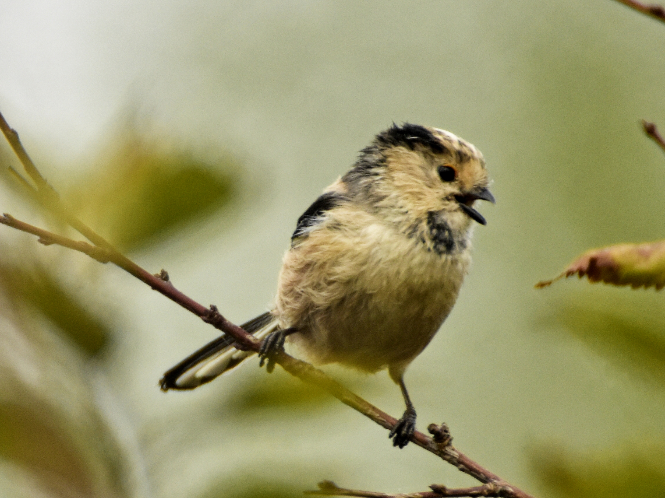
lens-to-thin brown twig at (409, 496) distance: 0.255 metres.
the point at (315, 311) to the thin brown twig at (409, 496) dist: 0.107 metres.
the point at (329, 294) z-depth: 0.343 metres.
the point at (62, 332) / the point at (329, 294) distance: 0.118 metres.
distance from camera to the point at (315, 311): 0.352 metres.
depth order the point at (62, 332) vs the point at (313, 253) - farther: The point at (313, 253).
